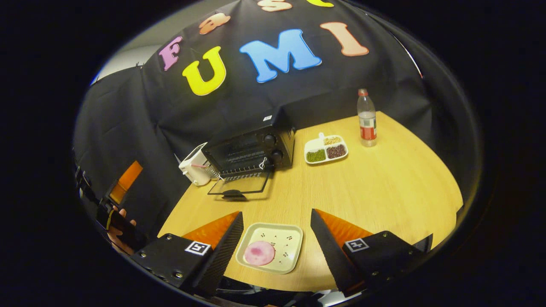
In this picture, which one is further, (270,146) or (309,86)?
(309,86)

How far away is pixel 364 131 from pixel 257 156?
403 millimetres

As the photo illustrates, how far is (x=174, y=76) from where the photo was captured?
54.7 centimetres

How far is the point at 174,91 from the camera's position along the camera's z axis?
613 millimetres

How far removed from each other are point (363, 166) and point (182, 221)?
715mm

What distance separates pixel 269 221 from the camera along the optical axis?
0.320m

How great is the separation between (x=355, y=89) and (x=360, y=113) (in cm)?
28.3

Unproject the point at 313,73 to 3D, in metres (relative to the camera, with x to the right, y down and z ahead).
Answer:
(0.177, -0.425, 0.487)

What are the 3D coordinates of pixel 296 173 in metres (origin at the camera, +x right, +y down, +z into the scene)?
(0.076, 0.065, 0.451)

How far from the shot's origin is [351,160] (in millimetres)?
385

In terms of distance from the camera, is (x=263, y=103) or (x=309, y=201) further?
(x=263, y=103)

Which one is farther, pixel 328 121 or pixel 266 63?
pixel 328 121

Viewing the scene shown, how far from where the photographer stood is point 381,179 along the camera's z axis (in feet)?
0.896

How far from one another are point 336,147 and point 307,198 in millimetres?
242

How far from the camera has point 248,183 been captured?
0.469m

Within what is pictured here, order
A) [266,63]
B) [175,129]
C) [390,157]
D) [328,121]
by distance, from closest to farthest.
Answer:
[390,157]
[266,63]
[328,121]
[175,129]

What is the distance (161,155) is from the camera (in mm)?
820

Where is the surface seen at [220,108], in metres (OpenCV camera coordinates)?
(-0.295, -0.298, 0.667)

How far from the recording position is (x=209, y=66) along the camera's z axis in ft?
1.699

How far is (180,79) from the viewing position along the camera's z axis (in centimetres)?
56.6

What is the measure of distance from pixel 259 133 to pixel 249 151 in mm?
189

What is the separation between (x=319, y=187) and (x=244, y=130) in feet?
1.066

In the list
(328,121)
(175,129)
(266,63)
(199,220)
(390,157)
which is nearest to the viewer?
(390,157)
